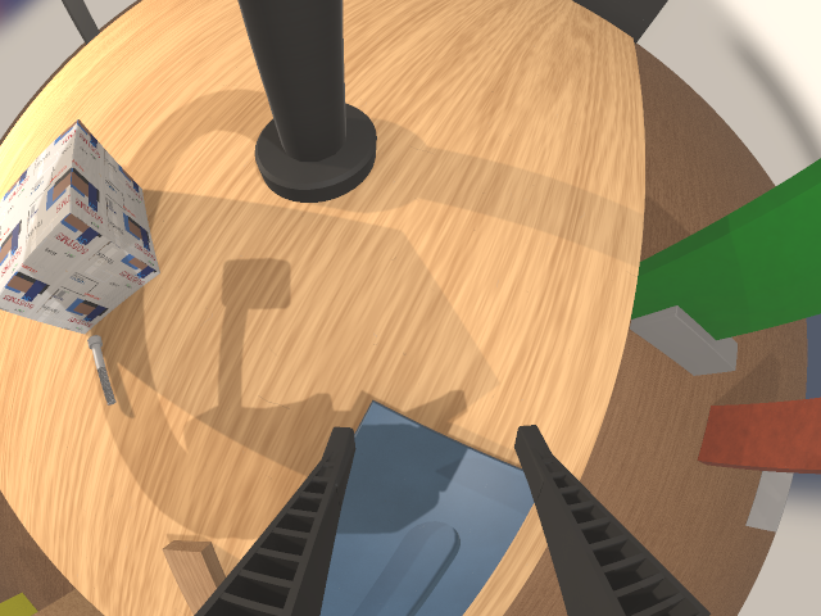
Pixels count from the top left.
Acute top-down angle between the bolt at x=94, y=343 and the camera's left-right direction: 59 degrees
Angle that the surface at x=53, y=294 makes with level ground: 90 degrees
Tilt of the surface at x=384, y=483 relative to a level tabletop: 0 degrees
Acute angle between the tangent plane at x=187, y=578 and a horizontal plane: 0 degrees
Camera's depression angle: 75 degrees
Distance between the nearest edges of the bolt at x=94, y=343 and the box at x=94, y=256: 13 mm
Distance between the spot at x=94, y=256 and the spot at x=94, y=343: 78 mm
